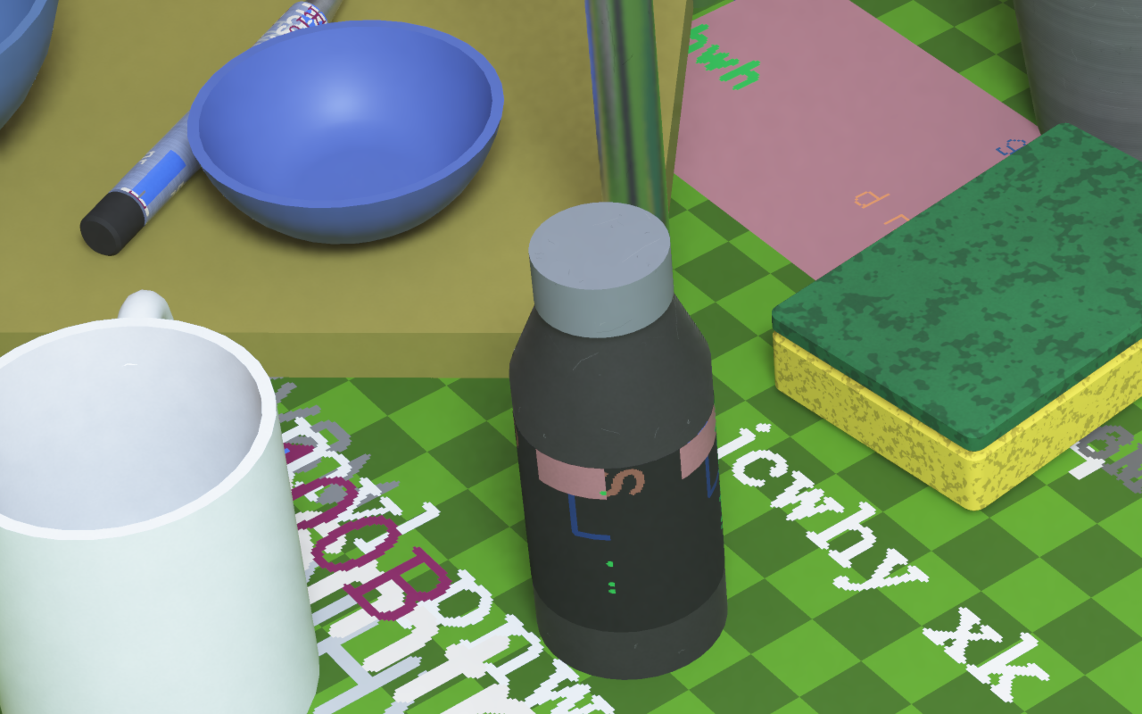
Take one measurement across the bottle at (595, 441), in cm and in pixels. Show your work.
True size ≈ 4.3 cm
Endpoints: (516, 448), (715, 433)
Apparent size = √((715 − 516)² + (448 − 433)²) = 200 px
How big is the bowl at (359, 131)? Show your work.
True size ≈ 7.9 cm
Endpoints: (187, 131), (497, 131)
Apparent size = 497 − 187 = 310 px
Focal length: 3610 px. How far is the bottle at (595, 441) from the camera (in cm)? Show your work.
Depth = focal length × true size ÷ apparent size = 3610 × 4.3 ÷ 200 = 77.6 cm
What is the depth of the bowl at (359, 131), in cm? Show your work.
Depth = focal length × true size ÷ apparent size = 3610 × 7.9 ÷ 310 = 92.0 cm
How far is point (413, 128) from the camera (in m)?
0.946
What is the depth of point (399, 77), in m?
0.948
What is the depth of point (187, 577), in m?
0.759
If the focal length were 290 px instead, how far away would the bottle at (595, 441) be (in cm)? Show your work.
Depth = focal length × true size ÷ apparent size = 290 × 4.3 ÷ 200 = 6.2 cm
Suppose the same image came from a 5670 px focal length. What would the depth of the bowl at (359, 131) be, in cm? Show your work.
Depth = focal length × true size ÷ apparent size = 5670 × 7.9 ÷ 310 = 144.5 cm
